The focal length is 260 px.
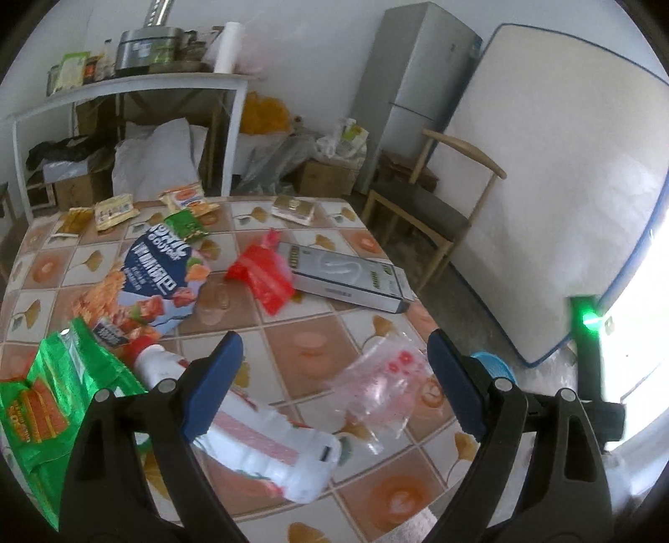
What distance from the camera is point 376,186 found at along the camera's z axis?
99.8cm

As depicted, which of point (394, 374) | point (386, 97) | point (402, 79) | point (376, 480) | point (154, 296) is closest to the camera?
point (376, 480)

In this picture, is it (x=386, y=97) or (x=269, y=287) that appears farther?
(x=386, y=97)

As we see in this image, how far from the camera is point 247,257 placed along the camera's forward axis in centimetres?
31.1

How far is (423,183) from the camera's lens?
4.376 ft

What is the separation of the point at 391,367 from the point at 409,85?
176.0 cm

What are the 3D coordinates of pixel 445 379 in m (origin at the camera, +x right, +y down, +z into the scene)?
(0.044, 0.046, 0.091)

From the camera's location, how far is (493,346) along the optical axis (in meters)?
1.069

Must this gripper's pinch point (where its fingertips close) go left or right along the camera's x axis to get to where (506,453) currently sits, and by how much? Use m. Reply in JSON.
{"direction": "right", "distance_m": 0.044}

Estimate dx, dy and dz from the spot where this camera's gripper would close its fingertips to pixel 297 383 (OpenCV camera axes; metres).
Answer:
(-0.040, 0.087, 0.113)

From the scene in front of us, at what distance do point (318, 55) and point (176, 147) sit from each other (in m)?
1.331

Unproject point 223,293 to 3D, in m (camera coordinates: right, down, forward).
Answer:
(-0.144, 0.035, 0.305)

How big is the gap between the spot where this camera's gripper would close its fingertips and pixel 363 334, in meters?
0.200

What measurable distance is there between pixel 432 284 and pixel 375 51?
1.851 metres

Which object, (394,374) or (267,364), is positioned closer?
(267,364)

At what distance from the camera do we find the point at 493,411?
0.200ft

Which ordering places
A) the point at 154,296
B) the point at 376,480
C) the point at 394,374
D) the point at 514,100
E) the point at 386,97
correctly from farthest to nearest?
the point at 386,97, the point at 514,100, the point at 394,374, the point at 154,296, the point at 376,480

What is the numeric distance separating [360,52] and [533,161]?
5.228 feet

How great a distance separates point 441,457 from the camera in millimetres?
204

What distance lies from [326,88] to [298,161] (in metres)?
0.979

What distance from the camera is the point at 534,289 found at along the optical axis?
40.00 inches

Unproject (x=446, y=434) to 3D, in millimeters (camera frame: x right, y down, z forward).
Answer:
(126, 192, 228)

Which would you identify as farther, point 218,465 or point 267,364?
point 267,364

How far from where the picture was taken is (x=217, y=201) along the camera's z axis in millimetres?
462

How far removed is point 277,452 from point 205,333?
0.548 feet

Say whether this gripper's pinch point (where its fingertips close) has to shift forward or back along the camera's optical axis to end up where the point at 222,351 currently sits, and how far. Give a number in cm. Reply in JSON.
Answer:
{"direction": "back", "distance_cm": 3.9}

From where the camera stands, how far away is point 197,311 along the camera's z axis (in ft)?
0.885
